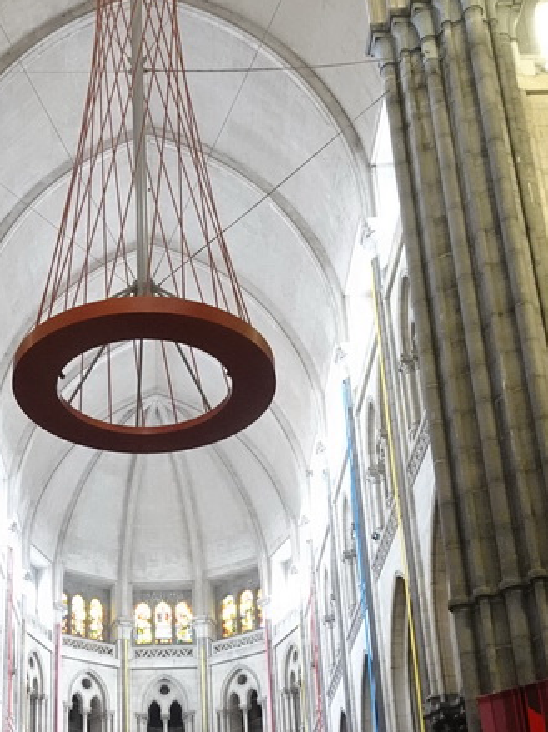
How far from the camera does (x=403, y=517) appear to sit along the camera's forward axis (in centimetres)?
2248

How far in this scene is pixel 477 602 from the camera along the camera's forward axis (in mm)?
15865

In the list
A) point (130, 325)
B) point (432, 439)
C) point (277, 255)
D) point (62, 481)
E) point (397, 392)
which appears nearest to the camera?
point (130, 325)

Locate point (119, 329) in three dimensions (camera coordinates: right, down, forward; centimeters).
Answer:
(-170, -40, 1420)

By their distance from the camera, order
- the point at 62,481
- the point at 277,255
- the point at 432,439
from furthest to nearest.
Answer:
the point at 62,481 → the point at 277,255 → the point at 432,439

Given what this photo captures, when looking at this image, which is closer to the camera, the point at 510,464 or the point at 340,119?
the point at 510,464

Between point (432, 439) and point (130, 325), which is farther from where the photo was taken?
point (432, 439)

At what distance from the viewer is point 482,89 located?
764 inches

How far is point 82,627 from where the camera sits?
38.7 metres

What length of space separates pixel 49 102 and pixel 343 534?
11.4 m

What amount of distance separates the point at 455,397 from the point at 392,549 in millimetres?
7479

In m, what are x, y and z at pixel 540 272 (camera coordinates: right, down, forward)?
(3.48, -1.18, 17.82)

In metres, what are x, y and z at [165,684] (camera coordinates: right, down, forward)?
(-3.26, 9.67, 38.49)

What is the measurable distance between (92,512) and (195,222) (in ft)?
36.8

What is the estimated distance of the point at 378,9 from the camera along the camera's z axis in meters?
21.6

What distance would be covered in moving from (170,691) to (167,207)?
1500 cm

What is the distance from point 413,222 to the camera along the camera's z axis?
19138mm

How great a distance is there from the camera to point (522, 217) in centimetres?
1814

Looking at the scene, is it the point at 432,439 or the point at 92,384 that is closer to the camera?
the point at 432,439

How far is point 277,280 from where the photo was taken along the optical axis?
105 ft

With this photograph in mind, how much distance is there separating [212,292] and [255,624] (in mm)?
10644

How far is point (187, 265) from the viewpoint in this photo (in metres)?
33.9

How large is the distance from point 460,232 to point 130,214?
1448 cm
